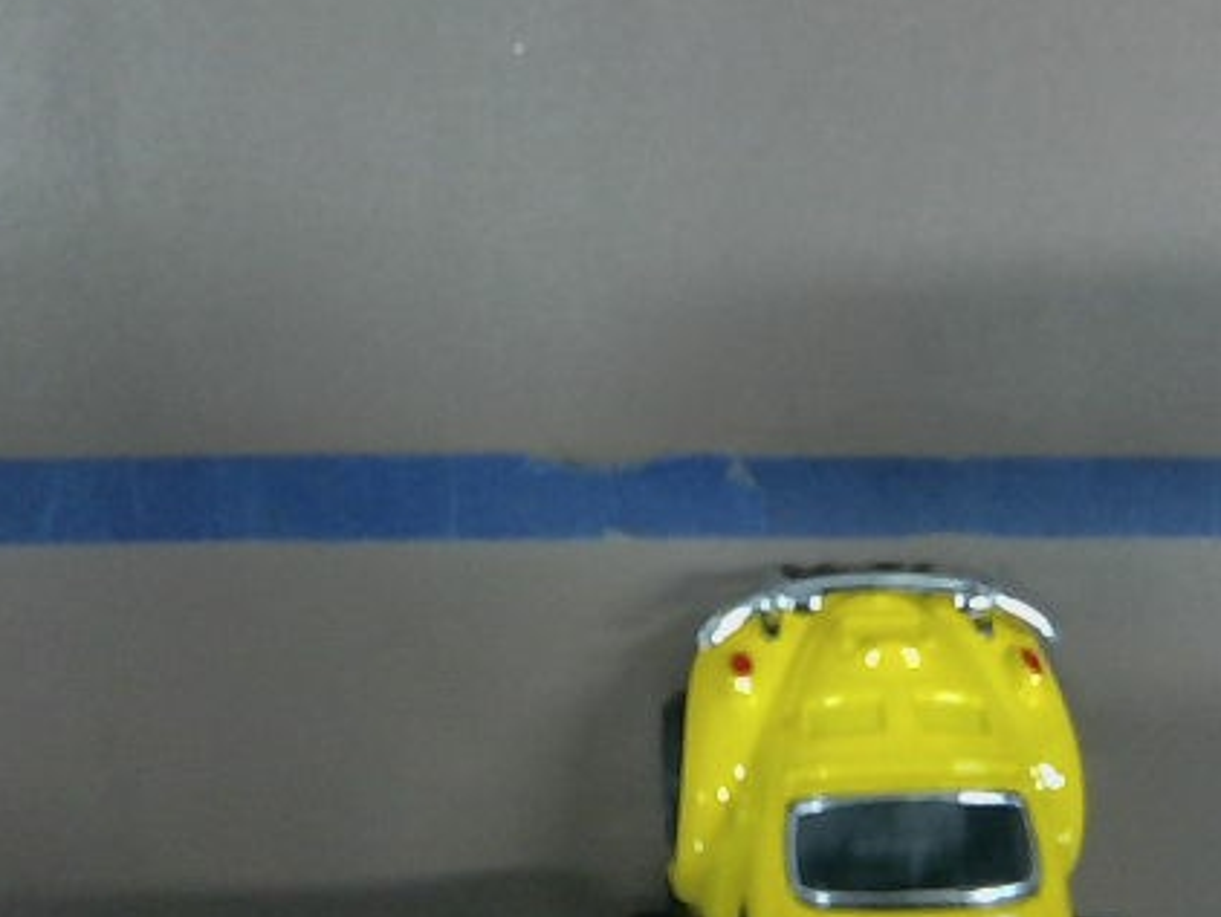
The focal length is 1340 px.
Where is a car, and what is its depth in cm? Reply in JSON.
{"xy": [872, 762], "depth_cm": 13.6}
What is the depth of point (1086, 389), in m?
0.161
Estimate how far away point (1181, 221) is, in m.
0.157
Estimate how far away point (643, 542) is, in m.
0.161
